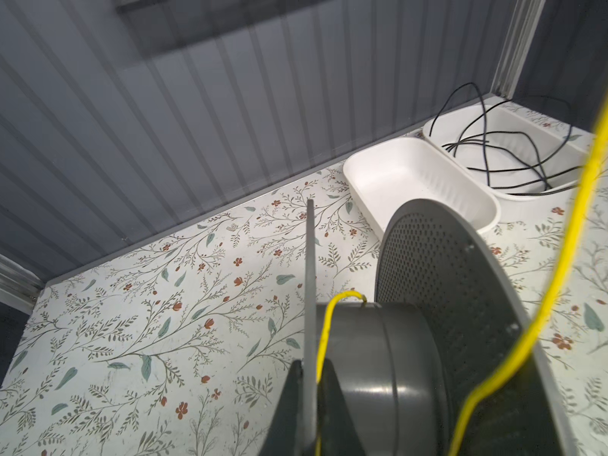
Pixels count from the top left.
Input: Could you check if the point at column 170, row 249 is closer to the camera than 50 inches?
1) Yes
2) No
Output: 1)
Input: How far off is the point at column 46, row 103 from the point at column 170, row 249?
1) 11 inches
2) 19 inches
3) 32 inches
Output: 1)
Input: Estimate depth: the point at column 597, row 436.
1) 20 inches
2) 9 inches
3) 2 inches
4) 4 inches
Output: 2)
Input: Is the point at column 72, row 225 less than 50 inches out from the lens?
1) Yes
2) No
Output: 1)
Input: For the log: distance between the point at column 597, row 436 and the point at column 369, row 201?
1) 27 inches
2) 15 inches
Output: 2)
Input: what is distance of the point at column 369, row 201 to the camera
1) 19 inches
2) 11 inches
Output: 1)
